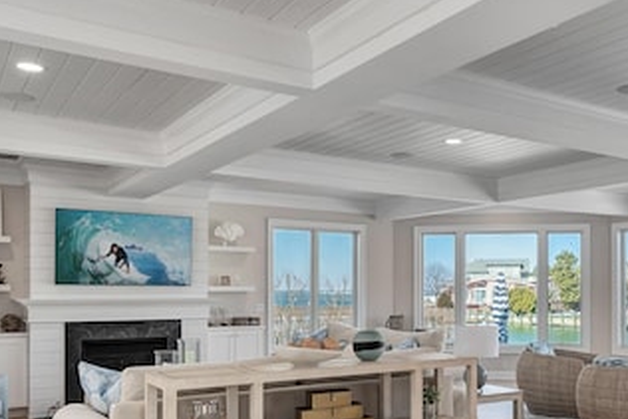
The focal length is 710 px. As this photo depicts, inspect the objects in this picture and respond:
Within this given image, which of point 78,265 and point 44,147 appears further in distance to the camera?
point 78,265

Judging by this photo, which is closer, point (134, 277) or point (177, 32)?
point (177, 32)

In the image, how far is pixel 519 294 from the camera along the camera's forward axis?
9.73 m

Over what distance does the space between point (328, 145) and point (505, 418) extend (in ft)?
10.5

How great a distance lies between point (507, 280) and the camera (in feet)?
32.2

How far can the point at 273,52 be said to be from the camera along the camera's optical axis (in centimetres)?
358

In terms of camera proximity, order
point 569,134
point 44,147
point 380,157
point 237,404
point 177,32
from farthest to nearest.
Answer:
point 380,157 → point 44,147 → point 569,134 → point 237,404 → point 177,32

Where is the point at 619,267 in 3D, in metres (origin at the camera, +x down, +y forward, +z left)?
(0.76, 9.13, -4.16)

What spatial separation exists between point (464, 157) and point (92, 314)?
4.15m

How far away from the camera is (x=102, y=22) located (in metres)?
3.28

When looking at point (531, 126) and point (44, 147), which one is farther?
point (44, 147)

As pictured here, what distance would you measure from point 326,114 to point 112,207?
4408mm

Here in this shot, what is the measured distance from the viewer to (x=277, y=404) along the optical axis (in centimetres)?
412

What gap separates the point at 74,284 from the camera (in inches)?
303

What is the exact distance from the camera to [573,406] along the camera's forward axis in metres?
6.58

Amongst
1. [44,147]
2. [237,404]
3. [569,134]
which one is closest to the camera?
[237,404]

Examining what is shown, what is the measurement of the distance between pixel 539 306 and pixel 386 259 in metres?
2.30

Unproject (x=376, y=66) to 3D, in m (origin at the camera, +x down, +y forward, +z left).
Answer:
(-0.64, 3.27, -0.29)

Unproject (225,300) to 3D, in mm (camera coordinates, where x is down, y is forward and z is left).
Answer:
(1158, 9081, 1070)

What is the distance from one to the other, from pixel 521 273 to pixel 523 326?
771 mm

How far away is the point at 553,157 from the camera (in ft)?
21.9

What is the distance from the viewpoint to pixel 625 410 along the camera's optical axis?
519 cm

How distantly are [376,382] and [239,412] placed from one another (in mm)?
909
